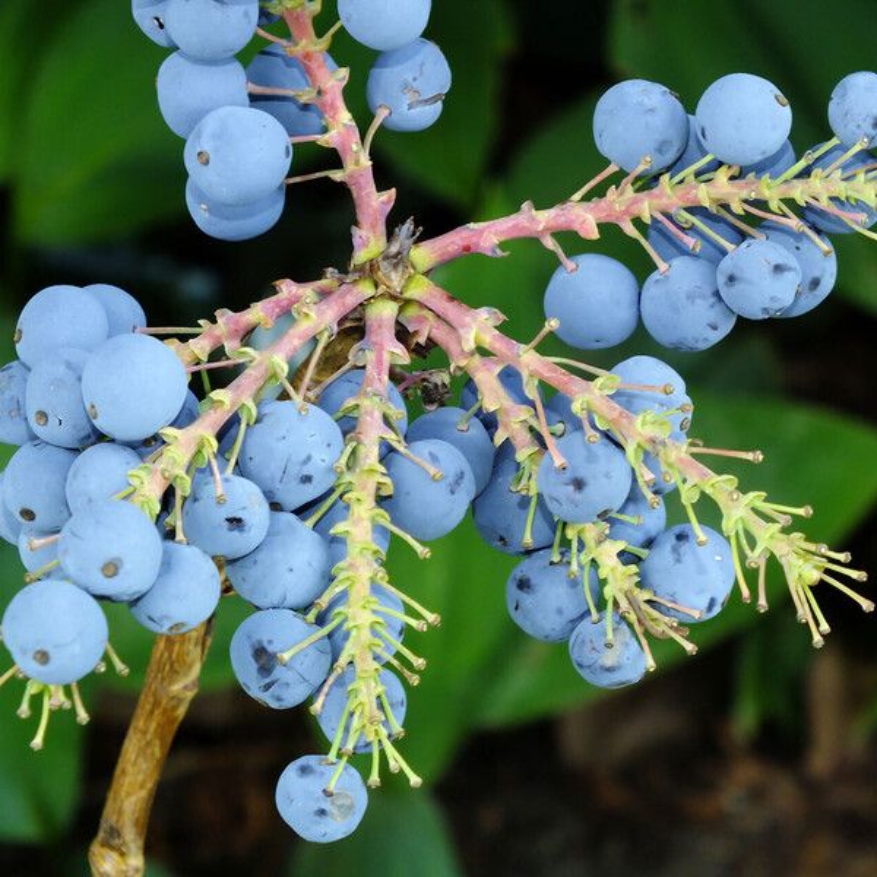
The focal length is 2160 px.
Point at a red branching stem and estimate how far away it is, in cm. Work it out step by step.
Location: (608, 214)
Edges: (415, 249), (871, 187)
Size in the image = sqrt((871 - 415)^2 + (249 - 187)^2) = 460 px
Actual size: about 4.7 cm
Depth = focal length * actual size / size in the image = 2160 * 4.7 / 460 = 22.1 cm
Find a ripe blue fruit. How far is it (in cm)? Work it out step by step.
Location: (238, 155)
Edges: (184, 158), (291, 152)
Size in the image = sqrt((291 - 184)^2 + (158 - 152)^2) = 107 px
Actual size: about 1.0 cm
Depth = focal length * actual size / size in the image = 2160 * 1.0 / 107 = 20.2 cm
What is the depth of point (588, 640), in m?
0.21
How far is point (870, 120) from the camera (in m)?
0.21
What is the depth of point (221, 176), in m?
0.21
